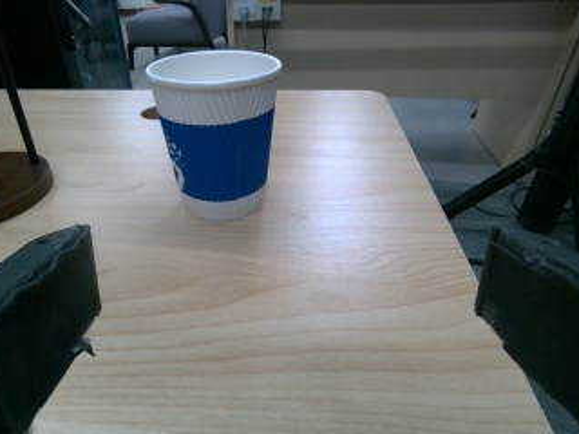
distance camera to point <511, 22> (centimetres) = 140.6
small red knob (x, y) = No small red knob in view.
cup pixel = <218, 132>
